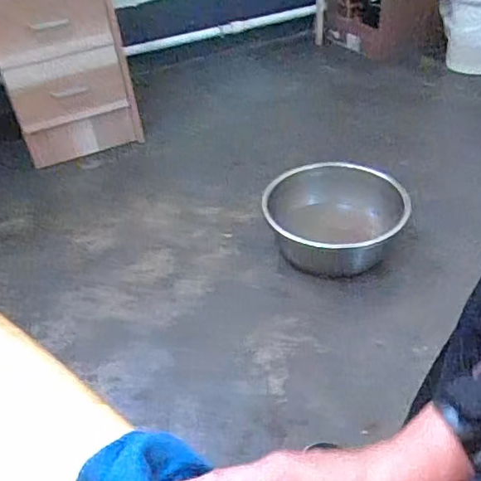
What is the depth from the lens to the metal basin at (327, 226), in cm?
114.5
